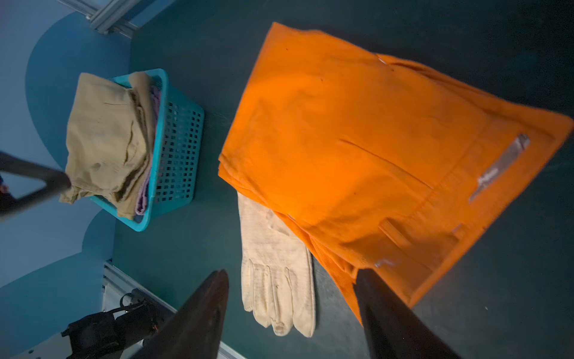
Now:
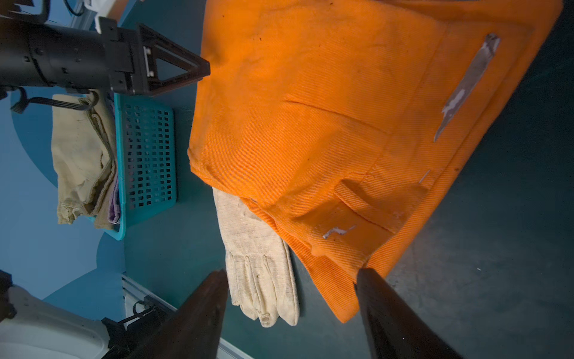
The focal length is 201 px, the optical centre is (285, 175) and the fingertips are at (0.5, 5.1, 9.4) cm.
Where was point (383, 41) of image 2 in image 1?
[436, 115]
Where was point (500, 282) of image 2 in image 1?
[502, 321]
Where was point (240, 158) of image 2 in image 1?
[285, 178]
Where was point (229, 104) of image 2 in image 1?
[278, 126]
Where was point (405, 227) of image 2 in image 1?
[441, 267]
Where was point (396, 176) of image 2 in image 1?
[433, 224]
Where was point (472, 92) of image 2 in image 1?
[504, 173]
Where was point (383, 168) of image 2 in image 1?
[423, 215]
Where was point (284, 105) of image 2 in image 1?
[337, 142]
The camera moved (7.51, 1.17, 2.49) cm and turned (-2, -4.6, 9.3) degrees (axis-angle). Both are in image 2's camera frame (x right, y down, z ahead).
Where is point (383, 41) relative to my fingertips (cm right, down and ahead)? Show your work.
In image 1: (436, 115)
Lens distortion: small
Corrected for the turn = (436, 115) rotated by (2, 4.6, -9.3) degrees = (452, 76)
Parallax in x = 452 - 383 = 69 px
Pixels from centre = 452 - 285 = 167 px
Depth = (focal length × move right - pixels from centre × move ahead) / parallax = (201 × 7.51 - 167 × 2.49) / 69 = (1509.51 - 415.83) / 69 = 1093.68 / 69 = 15.9 cm
Right of the camera ≈ 7.7 cm
Down from the camera ≈ -9.9 cm
From the fingertips = (right, down, depth) - fingertips = (7.7, -9.9, 15.9) - (0.5, 5.1, 9.4) = (7.2, -15.0, 6.5) cm
Would closing now pinch that exact spot? no
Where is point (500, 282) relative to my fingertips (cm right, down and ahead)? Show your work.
In image 1: (502, 321)
Lens distortion: small
Corrected for the turn = (502, 321) rotated by (2, 4.6, -9.3) degrees = (557, 284)
Parallax in x = 557 - 500 = 57 px
Pixels from centre = 557 - 285 = 272 px
Depth = (focal length × move right - pixels from centre × move ahead) / parallax = (201 × 7.51 - 272 × 2.49) / 57 = (1509.51 - 677.28) / 57 = 832.23 / 57 = 14.6 cm
Right of the camera ≈ 15.6 cm
Down from the camera ≈ 7.3 cm
From the fingertips = (right, down, depth) - fingertips = (15.6, 7.3, 14.6) - (0.5, 5.1, 9.4) = (15.1, 2.2, 5.2) cm
Would closing now pinch that exact spot? no
